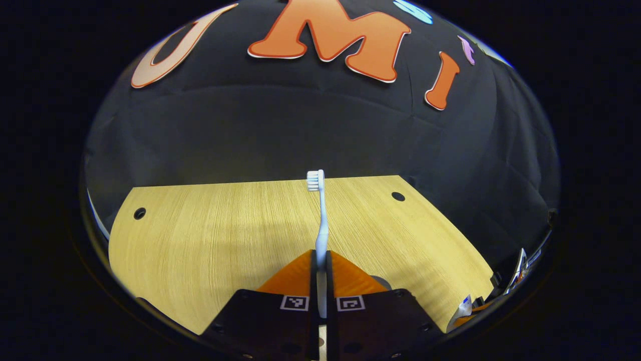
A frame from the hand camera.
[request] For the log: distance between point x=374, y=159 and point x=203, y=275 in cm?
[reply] 60.2 centimeters
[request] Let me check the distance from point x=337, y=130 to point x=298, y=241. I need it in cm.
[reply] 33.2 centimeters
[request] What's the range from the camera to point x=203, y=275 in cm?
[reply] 18.8 centimeters
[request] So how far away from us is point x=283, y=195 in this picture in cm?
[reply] 42.6 centimeters
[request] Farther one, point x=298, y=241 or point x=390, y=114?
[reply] point x=390, y=114
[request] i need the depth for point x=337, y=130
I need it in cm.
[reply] 41.3 centimeters
